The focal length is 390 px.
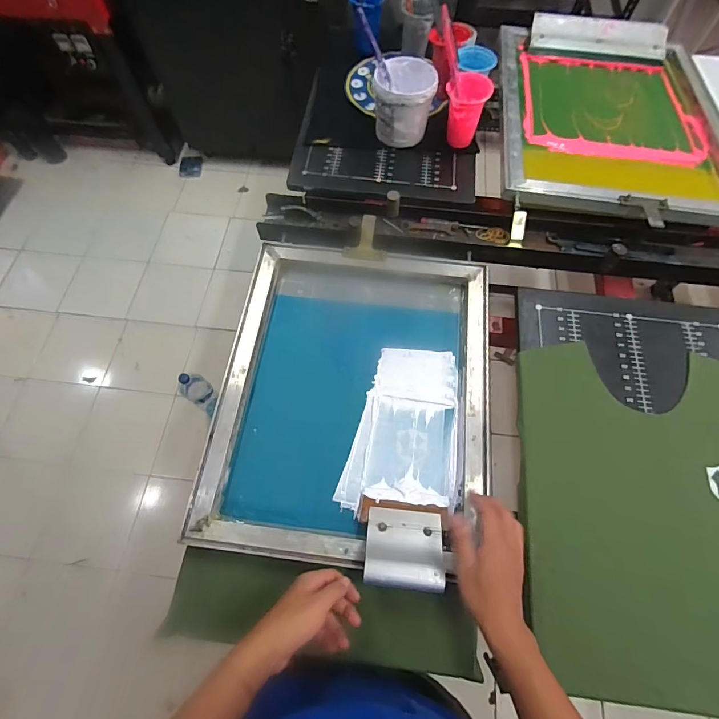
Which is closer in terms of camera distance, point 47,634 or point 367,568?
point 367,568

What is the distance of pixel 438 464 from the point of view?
0.595 meters

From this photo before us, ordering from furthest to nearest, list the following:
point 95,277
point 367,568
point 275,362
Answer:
point 95,277
point 275,362
point 367,568

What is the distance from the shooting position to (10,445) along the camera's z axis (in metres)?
1.393

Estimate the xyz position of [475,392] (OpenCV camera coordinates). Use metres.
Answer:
(0.181, 0.052, 0.613)

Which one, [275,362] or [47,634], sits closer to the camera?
[275,362]

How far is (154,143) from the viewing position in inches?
71.20

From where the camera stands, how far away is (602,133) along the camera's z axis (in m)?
0.833

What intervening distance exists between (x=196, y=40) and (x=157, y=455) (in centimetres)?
152.0

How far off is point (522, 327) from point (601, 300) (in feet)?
0.535

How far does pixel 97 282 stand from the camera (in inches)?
65.90

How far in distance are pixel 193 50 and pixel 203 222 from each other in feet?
2.081

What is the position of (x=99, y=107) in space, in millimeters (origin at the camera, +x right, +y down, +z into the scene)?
(-1116, -1079, 1687)

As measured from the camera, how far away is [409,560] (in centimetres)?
50.1

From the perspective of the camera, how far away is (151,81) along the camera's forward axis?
1606mm

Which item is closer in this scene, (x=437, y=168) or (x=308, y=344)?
(x=308, y=344)

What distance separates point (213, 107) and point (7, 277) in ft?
3.666

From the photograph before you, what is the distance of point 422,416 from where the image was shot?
0.626 metres

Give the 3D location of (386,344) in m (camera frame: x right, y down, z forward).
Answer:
(0.045, -0.026, 0.671)

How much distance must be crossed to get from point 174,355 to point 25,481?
2.083 feet

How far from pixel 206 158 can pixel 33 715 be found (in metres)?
2.122

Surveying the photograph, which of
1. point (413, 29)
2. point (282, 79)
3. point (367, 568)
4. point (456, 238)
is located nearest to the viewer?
point (367, 568)

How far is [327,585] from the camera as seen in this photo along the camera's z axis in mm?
471
